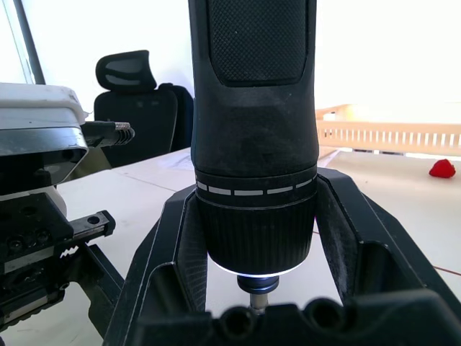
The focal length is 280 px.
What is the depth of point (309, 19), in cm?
6.8
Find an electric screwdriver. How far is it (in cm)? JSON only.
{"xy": [255, 142], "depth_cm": 7.1}
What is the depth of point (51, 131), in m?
0.088
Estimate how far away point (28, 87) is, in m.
0.084
